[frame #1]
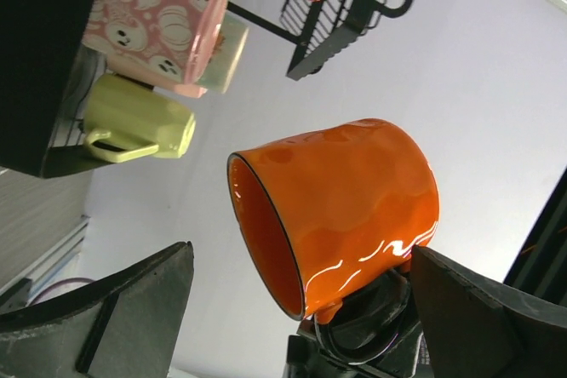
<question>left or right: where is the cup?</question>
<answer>left</answer>
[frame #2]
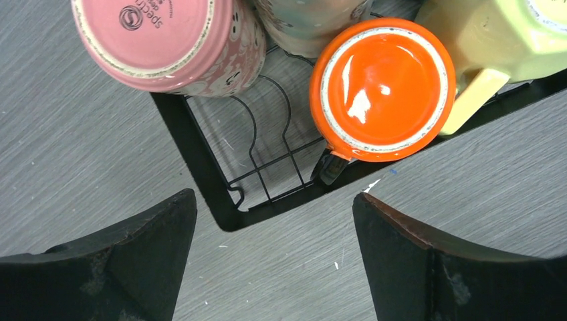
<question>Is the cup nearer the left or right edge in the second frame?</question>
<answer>right</answer>
